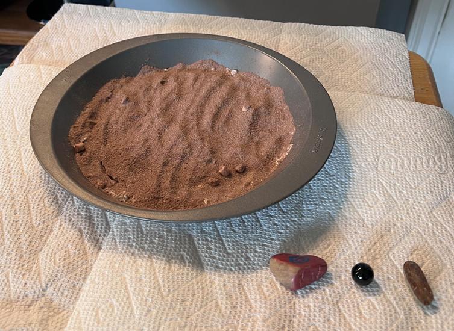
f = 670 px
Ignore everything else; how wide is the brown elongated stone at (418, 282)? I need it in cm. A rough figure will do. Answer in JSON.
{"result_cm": 1}
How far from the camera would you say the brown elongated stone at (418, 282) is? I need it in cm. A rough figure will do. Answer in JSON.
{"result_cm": 44}
